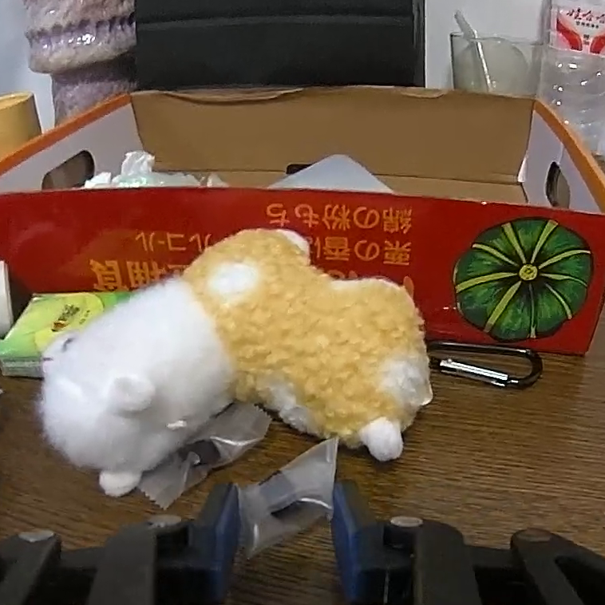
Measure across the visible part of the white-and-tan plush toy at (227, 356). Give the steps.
Real size ≈ 12.9 cm
Edges: (44, 380), (422, 331)
Size in pixels = √((422 - 44)² + (380 - 331)²) = 381 px
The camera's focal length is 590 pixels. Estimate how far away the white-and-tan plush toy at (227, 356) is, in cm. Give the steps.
Depth = focal length · real size / size in pixels = 590 · 12.9 / 381 = 20.0 cm
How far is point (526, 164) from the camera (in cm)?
40.6
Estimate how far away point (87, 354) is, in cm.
19.1
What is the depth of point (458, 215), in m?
0.22
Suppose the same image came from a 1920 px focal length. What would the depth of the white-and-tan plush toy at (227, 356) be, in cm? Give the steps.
Depth = focal length · real size / size in pixels = 1920 · 12.9 / 381 = 65.0 cm
